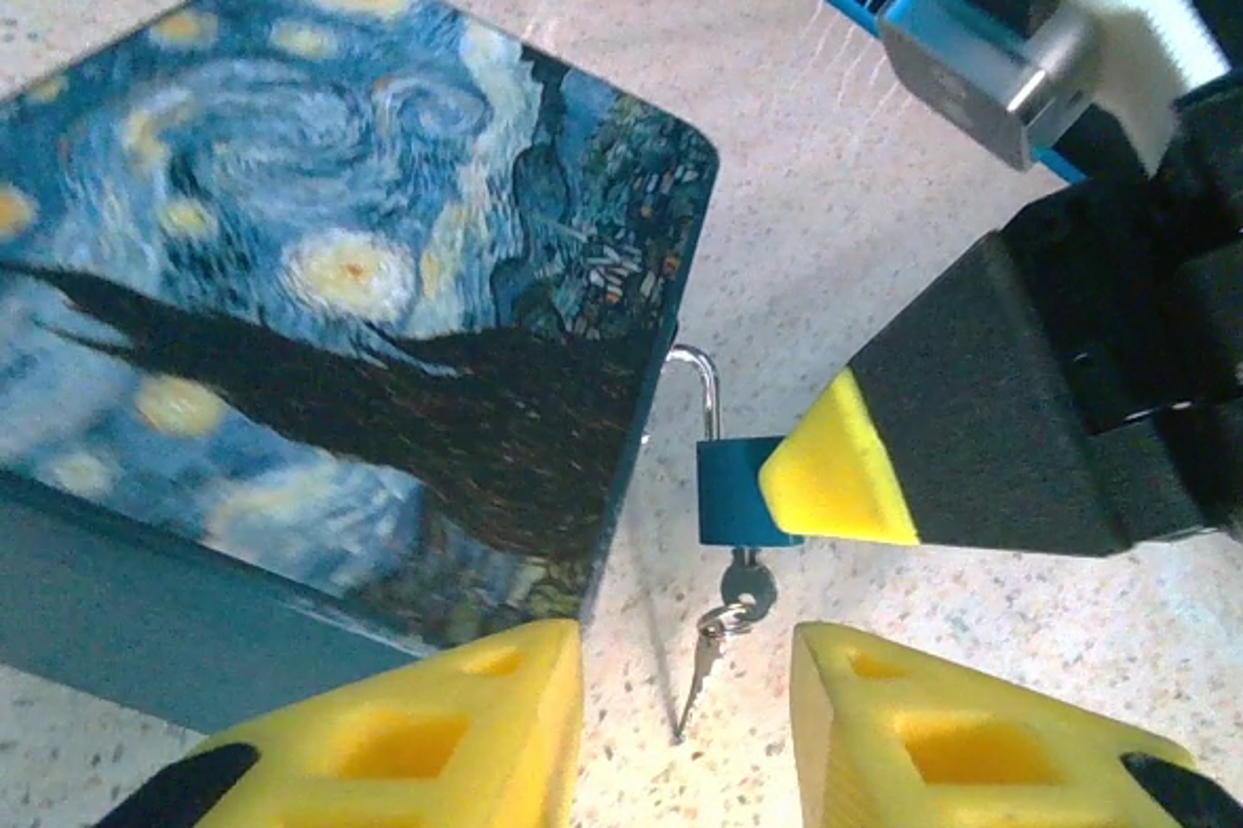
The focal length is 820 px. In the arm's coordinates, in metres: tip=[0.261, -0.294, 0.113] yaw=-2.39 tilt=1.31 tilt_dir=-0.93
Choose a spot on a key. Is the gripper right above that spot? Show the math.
Key: at (699, 670)
Where the gripper would land: (599, 757)
Offset right in the image ~ 0.045 m
Offset up in the image ~ 0.051 m
Image right, in the arm's axes = (cos(yaw), sin(yaw)) = (cos(-2.39), sin(-2.39)) = (-0.731, -0.683)
Image up, in the arm's axes = (-sin(yaw), cos(yaw)) = (0.683, -0.731)
Move = offset right * image right + offset up * image up = 0.045 * (-0.731, -0.683) + 0.051 * (0.683, -0.731) = (0.002, -0.068) m
New position = tip + move = (0.261, -0.294) + (0.002, -0.068) = (0.263, -0.362) m
Length of the move = sqrt(0.002**2 + (-0.068)**2) = 0.068 m
Lined up (within 0.02 m)? 0.068 >= 0.02, so no
